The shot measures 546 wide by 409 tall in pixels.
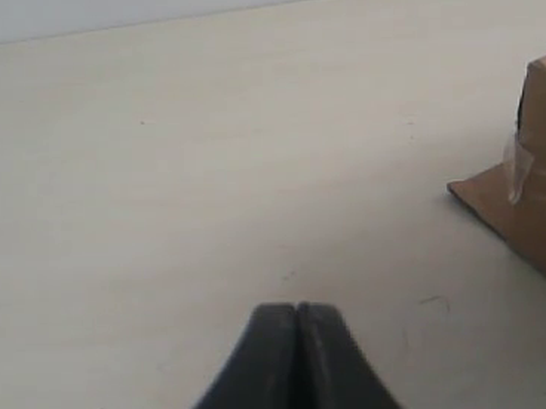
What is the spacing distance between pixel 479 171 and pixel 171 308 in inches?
7.36

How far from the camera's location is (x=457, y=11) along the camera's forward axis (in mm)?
576

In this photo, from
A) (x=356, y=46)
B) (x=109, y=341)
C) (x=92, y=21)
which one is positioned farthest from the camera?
(x=92, y=21)

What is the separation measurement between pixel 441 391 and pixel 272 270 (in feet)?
0.354

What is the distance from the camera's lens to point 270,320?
109 millimetres

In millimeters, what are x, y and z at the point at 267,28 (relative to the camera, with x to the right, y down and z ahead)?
(-4, -147, 602)

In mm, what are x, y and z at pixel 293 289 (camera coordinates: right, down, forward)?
(10, 42, 361)

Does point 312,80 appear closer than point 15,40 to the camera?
Yes

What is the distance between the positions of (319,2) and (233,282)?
0.343 m

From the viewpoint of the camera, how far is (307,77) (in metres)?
0.527

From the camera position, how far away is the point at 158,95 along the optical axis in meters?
0.538

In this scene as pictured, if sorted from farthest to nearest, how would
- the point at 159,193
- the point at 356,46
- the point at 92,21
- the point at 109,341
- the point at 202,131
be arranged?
the point at 92,21 → the point at 356,46 → the point at 202,131 → the point at 159,193 → the point at 109,341

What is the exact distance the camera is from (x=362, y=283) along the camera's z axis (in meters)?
0.356

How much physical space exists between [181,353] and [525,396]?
0.150m

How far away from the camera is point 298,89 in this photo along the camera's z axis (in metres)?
0.515

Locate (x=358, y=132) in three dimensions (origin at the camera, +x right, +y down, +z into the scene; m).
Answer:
(0.054, -0.046, 0.460)

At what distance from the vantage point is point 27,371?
0.347 meters

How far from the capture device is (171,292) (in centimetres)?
37.3

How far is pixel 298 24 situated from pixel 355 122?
16.5 cm

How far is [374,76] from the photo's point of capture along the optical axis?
51.4 cm

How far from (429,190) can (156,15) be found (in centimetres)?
34.3

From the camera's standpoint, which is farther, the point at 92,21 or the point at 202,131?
the point at 92,21
